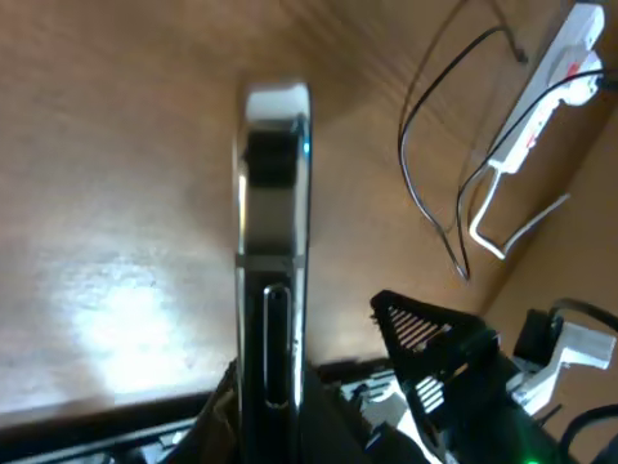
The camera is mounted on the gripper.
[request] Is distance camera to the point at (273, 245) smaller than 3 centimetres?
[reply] No
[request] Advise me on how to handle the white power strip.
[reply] Grip it by its plastic body and avoid pulling on the cables or touching the outlets.
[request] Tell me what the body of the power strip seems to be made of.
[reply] White plastic
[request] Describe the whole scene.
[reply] A shiny brown surface fills most of the view, with a bright patch of reflected light at the lower left. A white power strip and some black and white cables lie at the upper right. A dark, shiny upright object stands near the middle, and black slotted parts with a small green light are at the lower right.
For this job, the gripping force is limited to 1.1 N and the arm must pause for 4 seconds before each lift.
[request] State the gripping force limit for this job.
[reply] The gripping force is limited to 1.1 N.
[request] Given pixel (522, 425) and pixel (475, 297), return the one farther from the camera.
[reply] Pixel (475, 297)
